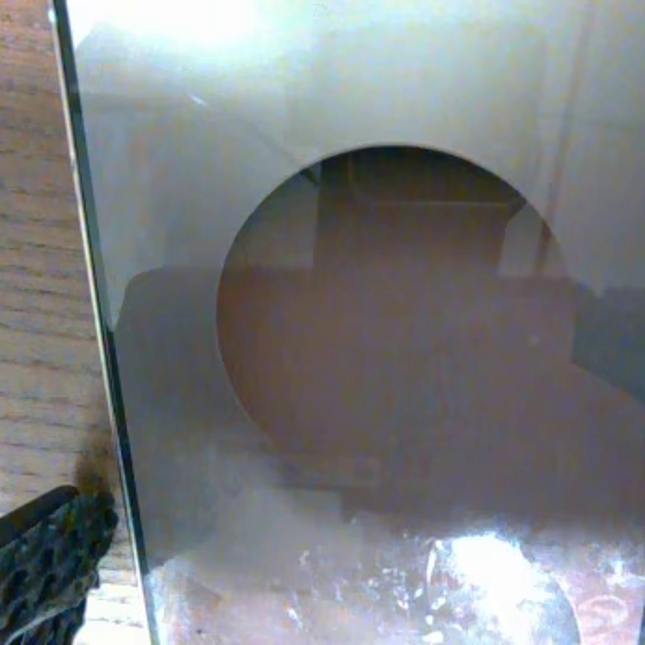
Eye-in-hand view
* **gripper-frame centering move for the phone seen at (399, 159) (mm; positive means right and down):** (4, -55)
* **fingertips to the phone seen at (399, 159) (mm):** 56
